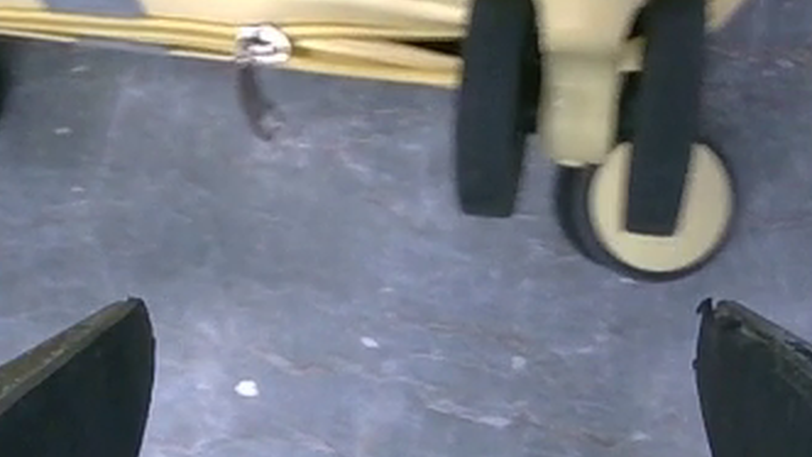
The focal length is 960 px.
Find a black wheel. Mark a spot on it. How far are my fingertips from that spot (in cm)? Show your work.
Where the fingertips would meet: at (420, 314), depth ≈ 14.9 cm
Black wheel: at (500, 54), depth ≈ 18.8 cm
Ahead = object depth - fingertip depth = 18.8 - 14.9 = 3.9 cm
Right of the fingertips ≈ 1.5 cm
Down from the fingertips ≈ -4.7 cm
Total distance = √(ahead² + right² + down²) = √(3.9² + 1.5² + (-4.7)²) = 6.3 cm
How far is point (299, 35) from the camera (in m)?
0.266
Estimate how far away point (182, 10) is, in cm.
26.6
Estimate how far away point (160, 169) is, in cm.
40.0
